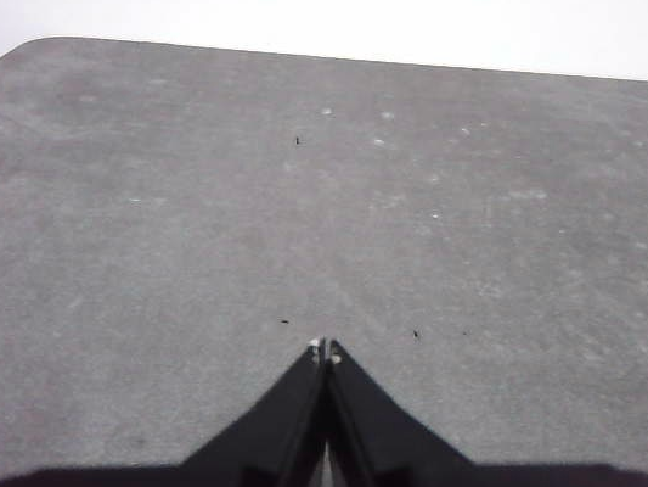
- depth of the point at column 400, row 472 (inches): 2.4
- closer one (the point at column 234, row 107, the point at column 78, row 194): point at column 78, row 194
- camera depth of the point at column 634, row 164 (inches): 20.6
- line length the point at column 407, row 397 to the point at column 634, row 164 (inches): 15.3
